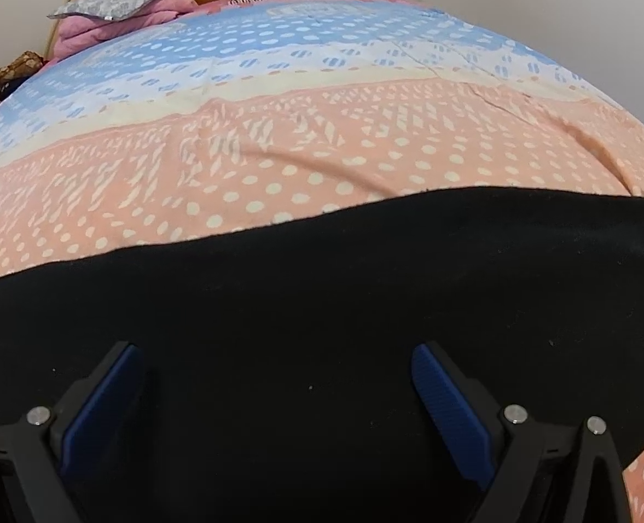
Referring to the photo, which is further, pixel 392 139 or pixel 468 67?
pixel 468 67

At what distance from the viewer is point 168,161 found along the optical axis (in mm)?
252

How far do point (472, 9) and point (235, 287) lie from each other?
2.193 m

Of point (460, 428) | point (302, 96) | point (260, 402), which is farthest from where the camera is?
point (302, 96)

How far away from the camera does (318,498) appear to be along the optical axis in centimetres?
8.9

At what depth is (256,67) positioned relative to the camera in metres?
0.400

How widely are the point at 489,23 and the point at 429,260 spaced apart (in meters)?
2.155

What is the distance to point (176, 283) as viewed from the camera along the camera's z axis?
12.9 cm

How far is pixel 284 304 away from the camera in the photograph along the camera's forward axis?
0.122 meters

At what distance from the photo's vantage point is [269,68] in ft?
1.288

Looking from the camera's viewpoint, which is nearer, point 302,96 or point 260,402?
point 260,402

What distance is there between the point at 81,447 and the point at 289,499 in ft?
0.214

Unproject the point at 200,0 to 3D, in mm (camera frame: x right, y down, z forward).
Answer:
(-555, -1306, 1227)

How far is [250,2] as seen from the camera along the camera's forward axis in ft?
3.379

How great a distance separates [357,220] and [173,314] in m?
0.086

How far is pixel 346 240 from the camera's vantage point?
139mm

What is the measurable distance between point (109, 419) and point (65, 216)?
216 mm

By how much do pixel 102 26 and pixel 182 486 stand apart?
4.744 feet

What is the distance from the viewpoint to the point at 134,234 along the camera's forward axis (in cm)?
19.3

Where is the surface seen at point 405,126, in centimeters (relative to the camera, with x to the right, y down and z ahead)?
(6.9, -10.5, 24.6)

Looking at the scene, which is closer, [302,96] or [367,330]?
[367,330]

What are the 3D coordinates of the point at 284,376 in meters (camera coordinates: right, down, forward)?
(-0.012, 0.039, 0.110)

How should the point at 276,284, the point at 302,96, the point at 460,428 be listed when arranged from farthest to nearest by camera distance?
the point at 302,96 > the point at 276,284 > the point at 460,428
